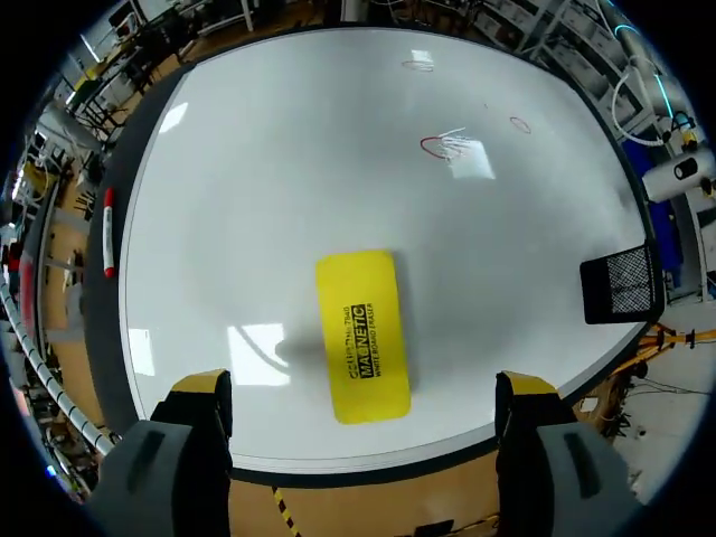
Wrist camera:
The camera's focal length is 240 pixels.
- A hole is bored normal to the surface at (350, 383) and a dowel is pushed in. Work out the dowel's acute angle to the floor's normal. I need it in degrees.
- About 2°
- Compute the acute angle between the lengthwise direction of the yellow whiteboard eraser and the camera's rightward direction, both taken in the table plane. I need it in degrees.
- About 83°
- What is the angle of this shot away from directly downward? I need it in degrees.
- About 10°
